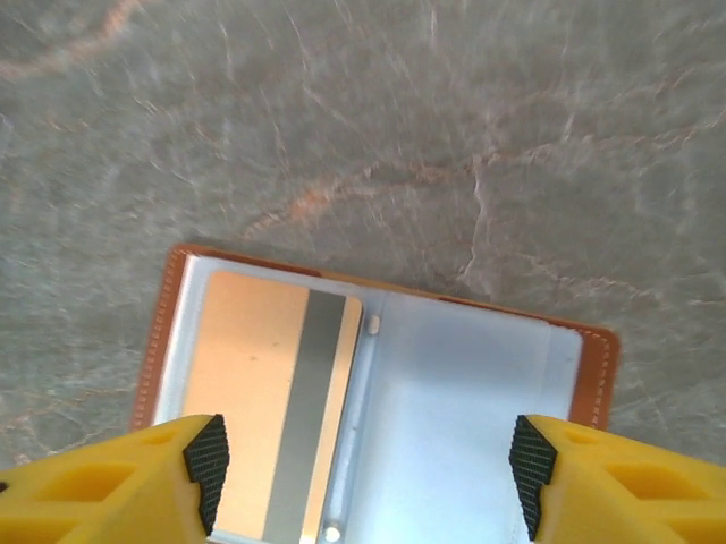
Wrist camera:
<question>Quick one: depth of the point at (22, 203) (cm)? A rough figure will do. Say it as you would aloud.</question>
<answer>Eighteen centimetres.</answer>
<question>Tell me the distance from the camera to the point at (19, 269). Measure in cm. A rough figure will do. Say it as you would aloud.</question>
<answer>Eighteen centimetres.</answer>
<question>closer to camera: the point at (23, 36) or the point at (366, 292)?</question>
<answer>The point at (366, 292).</answer>
